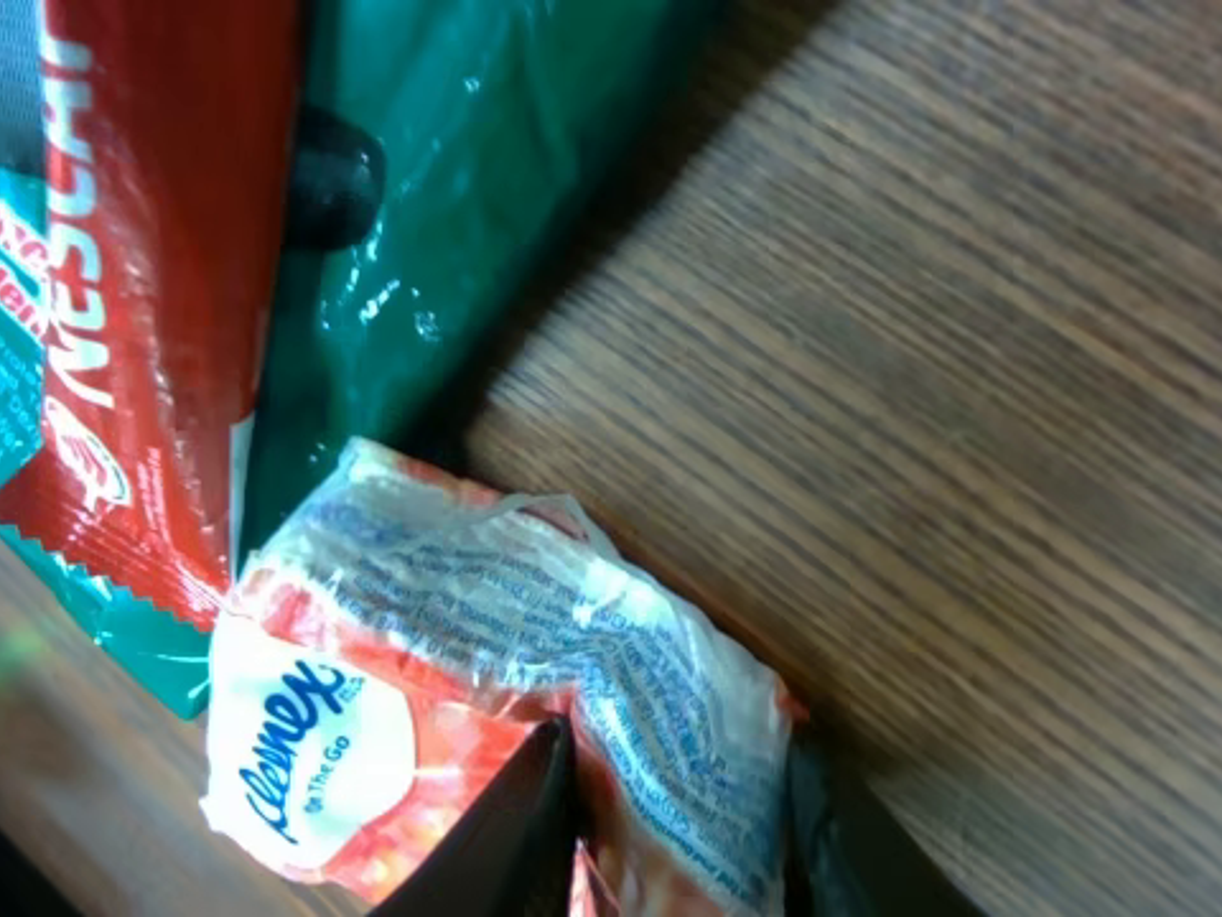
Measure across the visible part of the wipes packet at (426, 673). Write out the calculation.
Real size ≈ 6.1 cm
Endpoints: (215, 662), (784, 694)
Size in pixels = √((784 − 215)² + (694 − 662)²) = 570 px
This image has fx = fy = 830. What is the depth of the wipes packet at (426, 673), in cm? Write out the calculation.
Depth = focal length × real size ÷ size in pixels = 830 × 6.1 ÷ 570 = 8.9 cm
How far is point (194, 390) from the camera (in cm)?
8.5
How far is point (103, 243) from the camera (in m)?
0.079
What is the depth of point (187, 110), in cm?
7.3
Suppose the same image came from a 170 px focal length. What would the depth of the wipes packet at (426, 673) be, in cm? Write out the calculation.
Depth = focal length × real size ÷ size in pixels = 170 × 6.1 ÷ 570 = 1.8 cm
